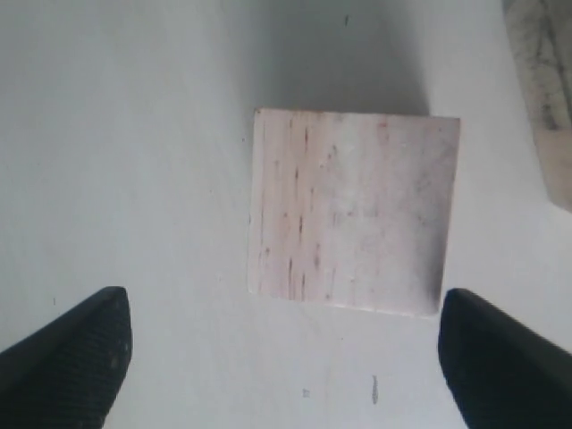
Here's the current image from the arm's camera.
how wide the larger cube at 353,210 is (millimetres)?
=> 60 mm
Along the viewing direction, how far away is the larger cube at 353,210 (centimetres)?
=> 13.2 cm
